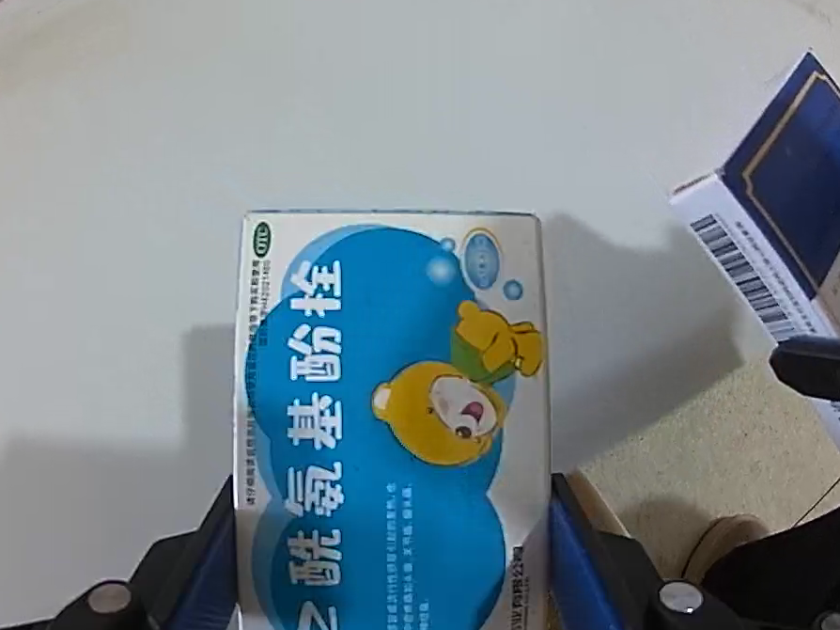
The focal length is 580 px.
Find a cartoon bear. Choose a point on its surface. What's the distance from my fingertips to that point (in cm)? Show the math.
Where the fingertips would meet: at (393, 490), depth ≈ 13.1 cm
Cartoon bear: at (434, 415), depth ≈ 10.1 cm
Forward = object depth − fingertip depth = 10.1 − 13.1 = -3.0 cm
Right of the fingertips ≈ 0.7 cm
Down from the fingertips ≈ -2.1 cm
Distance = √(forward² + right² + down²) = √((-3.0)² + 0.7² + (-2.1)²) = 3.7 cm
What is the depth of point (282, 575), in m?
0.10
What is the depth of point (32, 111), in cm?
25.2
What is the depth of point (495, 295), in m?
0.10
